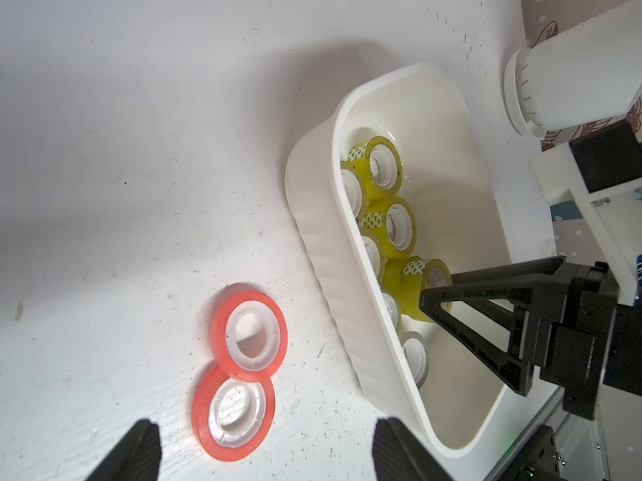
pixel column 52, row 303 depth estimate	14.3 centimetres
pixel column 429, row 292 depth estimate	25.4 centimetres
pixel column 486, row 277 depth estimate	25.5 centimetres
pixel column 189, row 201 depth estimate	19.2 centimetres
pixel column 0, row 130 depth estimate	13.3 centimetres
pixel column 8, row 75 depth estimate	13.7 centimetres
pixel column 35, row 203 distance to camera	14.1 centimetres
